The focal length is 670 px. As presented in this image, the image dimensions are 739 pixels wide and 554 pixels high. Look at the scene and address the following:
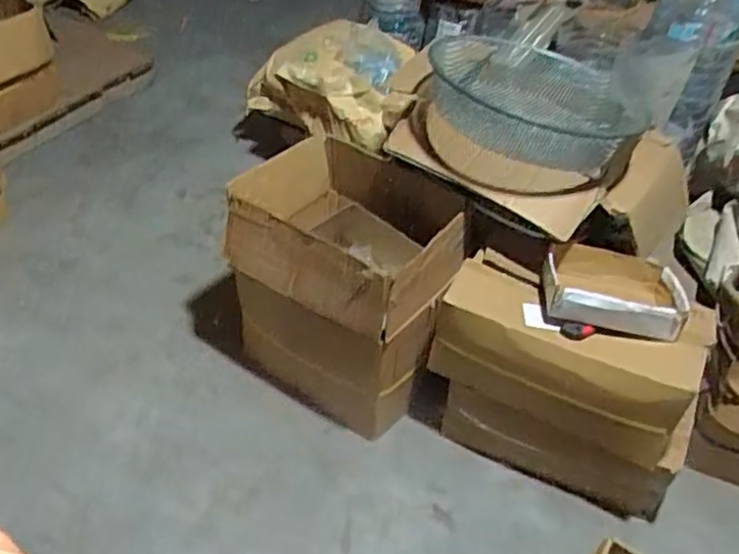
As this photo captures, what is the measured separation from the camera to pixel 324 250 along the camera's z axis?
3.925ft

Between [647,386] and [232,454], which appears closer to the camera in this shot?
[647,386]

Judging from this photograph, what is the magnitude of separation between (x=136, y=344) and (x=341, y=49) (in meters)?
1.041

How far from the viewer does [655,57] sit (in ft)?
4.688

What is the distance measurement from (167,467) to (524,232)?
2.659ft

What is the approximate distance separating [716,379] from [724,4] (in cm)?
87.9

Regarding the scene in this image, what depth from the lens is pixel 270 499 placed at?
1.267m

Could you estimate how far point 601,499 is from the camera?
1.320 m

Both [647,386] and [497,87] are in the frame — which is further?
[497,87]

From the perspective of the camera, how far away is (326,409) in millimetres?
1478

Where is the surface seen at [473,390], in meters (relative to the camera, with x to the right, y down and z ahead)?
(0.198, 0.217, 1.297)

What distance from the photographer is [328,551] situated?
1.231 metres

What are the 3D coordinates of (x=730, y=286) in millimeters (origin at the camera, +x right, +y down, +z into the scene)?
(669, 18, 1286)

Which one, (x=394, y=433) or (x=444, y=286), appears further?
(x=394, y=433)

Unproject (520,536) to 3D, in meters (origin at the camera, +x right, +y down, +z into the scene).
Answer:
(0.285, 0.491, 1.291)

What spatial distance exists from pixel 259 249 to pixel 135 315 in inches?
17.27

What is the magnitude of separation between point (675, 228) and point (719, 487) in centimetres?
66.5

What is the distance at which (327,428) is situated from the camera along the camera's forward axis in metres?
1.468

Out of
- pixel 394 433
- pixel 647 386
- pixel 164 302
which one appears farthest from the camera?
pixel 164 302

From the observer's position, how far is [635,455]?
121.4 centimetres

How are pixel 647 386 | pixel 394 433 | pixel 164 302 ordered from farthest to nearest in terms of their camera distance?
pixel 164 302
pixel 394 433
pixel 647 386

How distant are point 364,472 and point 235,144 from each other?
1.289 metres

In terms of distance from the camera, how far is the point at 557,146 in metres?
1.142
